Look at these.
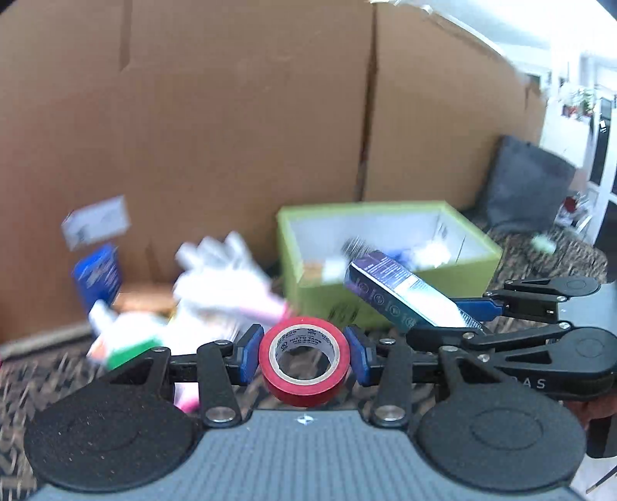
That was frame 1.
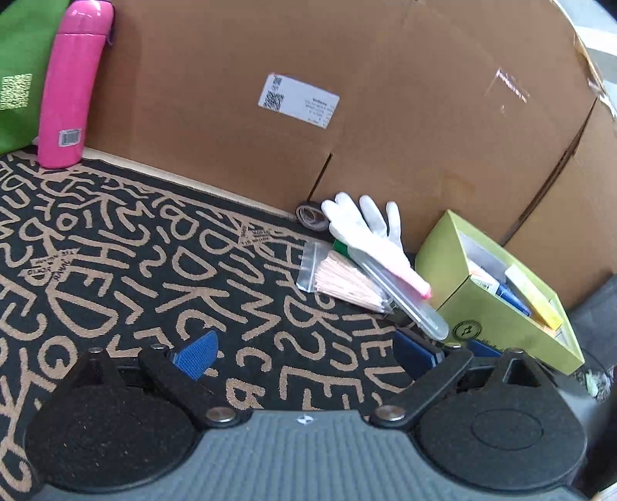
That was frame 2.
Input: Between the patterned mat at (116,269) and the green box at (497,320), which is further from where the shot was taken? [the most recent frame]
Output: the green box
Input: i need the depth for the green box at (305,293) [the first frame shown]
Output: 293 millimetres
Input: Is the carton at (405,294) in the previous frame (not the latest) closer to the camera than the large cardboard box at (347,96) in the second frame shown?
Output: yes
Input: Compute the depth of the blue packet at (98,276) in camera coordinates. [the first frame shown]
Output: 258 millimetres
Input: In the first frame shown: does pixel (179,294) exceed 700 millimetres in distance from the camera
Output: no
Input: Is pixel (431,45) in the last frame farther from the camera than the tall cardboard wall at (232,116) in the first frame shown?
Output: no
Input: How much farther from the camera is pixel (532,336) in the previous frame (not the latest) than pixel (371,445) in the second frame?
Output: 60 millimetres
